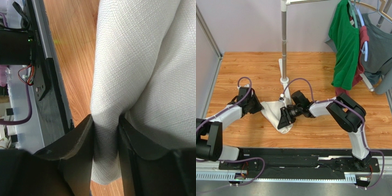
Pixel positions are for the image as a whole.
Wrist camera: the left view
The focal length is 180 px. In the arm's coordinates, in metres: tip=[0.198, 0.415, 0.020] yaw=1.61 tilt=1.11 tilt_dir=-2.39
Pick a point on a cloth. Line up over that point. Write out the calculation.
Cloth: pixel (105, 126)
Where the gripper would land: (117, 115)
Gap right in the image ~ 0.022 m, after correcting for the viewing angle (in raw pixels, the point is left of the landing spot)
Gap up in the image ~ 0.000 m
Image right, in the arm's axes = (cos(yaw), sin(yaw)) = (cos(1.61), sin(1.61)) = (-0.039, 0.999)
Image up, in the arm's axes = (-sin(yaw), cos(yaw)) = (-0.999, -0.039)
Move = gap right * image right + gap up * image up = 0.022 * (-0.039, 0.999) + 0.000 * (-0.999, -0.039) = (-0.001, 0.022) m
New position = tip + move = (0.198, 0.415) + (-0.001, 0.022) = (0.197, 0.437) m
Length of the move = sqrt((-0.001)**2 + 0.022**2) = 0.022 m
Lined up before moving (within 0.02 m)? 0.022 >= 0.02, so no
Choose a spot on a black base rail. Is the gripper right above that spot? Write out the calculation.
Black base rail: pixel (49, 77)
Where the gripper would land: (117, 115)
Gap right in the image ~ -0.185 m
Gap up in the image ~ 0.031 m
Image right, in the arm's axes = (cos(yaw), sin(yaw)) = (cos(1.61), sin(1.61)) = (-0.039, 0.999)
Image up, in the arm's axes = (-sin(yaw), cos(yaw)) = (-0.999, -0.039)
Move = gap right * image right + gap up * image up = -0.185 * (-0.039, 0.999) + 0.031 * (-0.999, -0.039) = (-0.024, -0.186) m
New position = tip + move = (0.198, 0.415) + (-0.024, -0.186) = (0.174, 0.229) m
Length of the move = sqrt((-0.024)**2 + (-0.186)**2) = 0.188 m
Lined up (within 0.02 m)? 0.188 >= 0.02, so no
